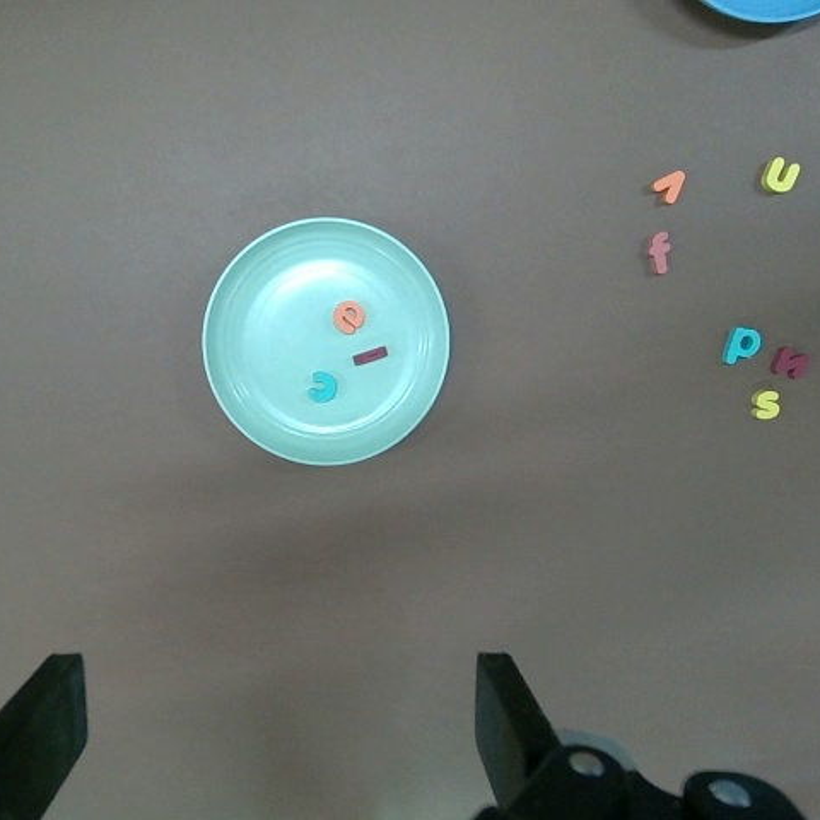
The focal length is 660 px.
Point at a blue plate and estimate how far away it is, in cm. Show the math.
Pixel: (325, 333)
Endpoints: (326, 219), (326, 465)
Span in pixels = 465 - 219 = 246 px
Actual span ≈ 19.7 cm
Depth = focal length × actual span / span in pixels = 660 × 19.7 / 246 = 52.9 cm
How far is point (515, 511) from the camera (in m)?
0.582
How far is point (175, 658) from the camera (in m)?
0.605
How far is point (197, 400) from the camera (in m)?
0.563
